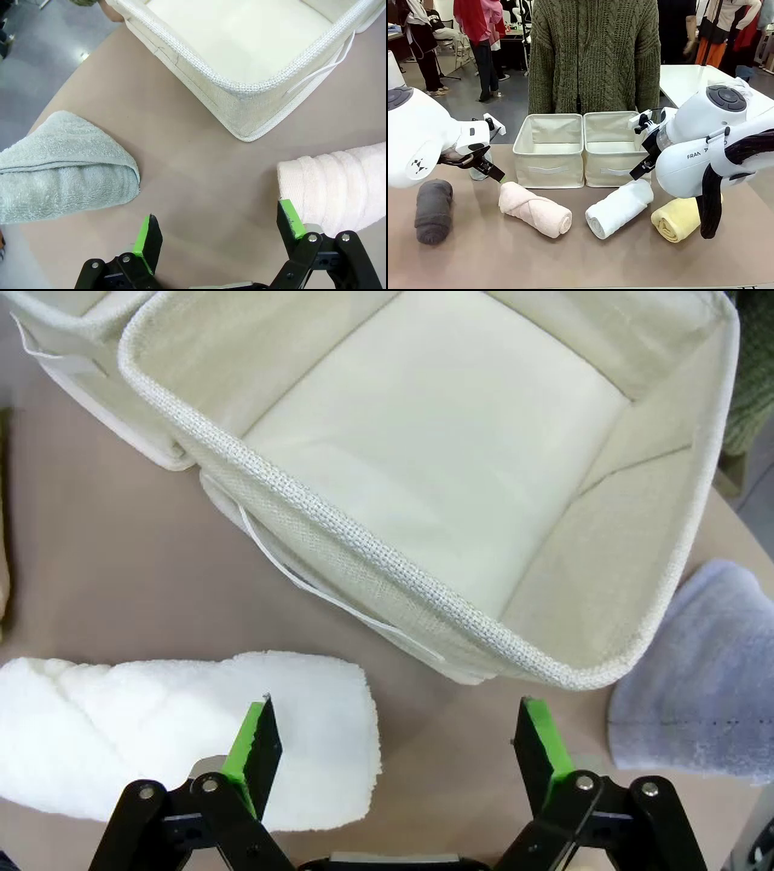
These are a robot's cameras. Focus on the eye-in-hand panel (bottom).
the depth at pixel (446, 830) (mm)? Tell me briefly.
Approximately 238 mm.

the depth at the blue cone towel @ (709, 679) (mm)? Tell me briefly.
Approximately 175 mm.

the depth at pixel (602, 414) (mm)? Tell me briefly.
Approximately 295 mm.

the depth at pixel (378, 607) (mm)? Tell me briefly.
Approximately 171 mm.

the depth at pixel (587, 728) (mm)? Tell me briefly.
Approximately 259 mm.

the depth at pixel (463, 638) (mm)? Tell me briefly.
Approximately 136 mm.

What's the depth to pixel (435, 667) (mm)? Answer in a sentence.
I'd say 245 mm.

